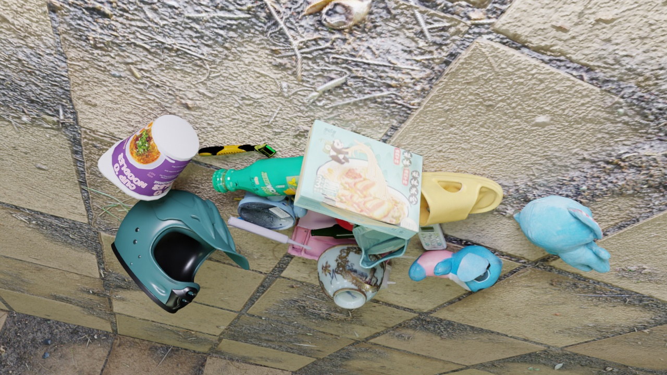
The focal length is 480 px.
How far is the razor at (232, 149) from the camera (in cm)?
84.1
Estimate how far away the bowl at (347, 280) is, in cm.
106.7
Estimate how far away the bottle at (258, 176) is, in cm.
85.8
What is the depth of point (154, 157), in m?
0.744
